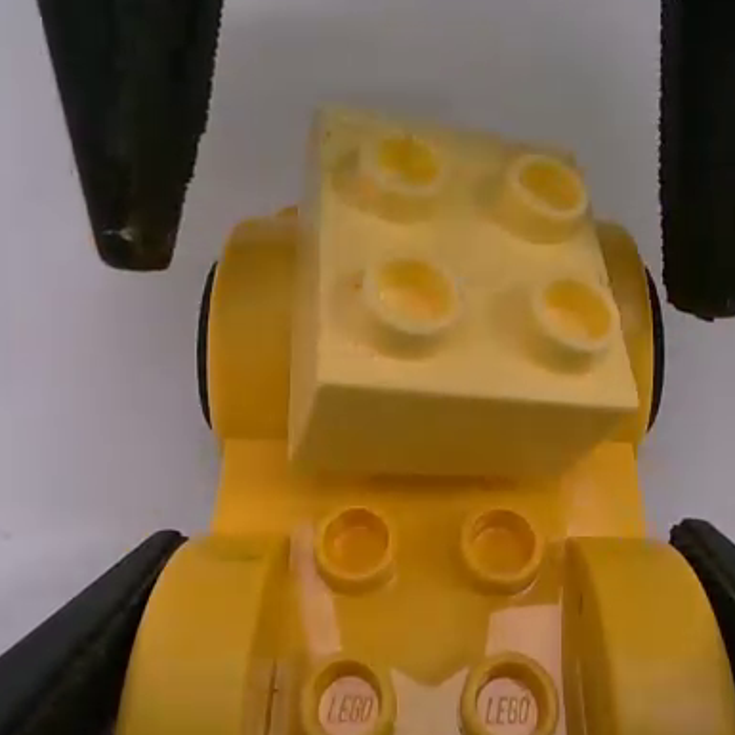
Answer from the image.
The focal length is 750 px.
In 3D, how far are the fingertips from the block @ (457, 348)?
1.4 inches.
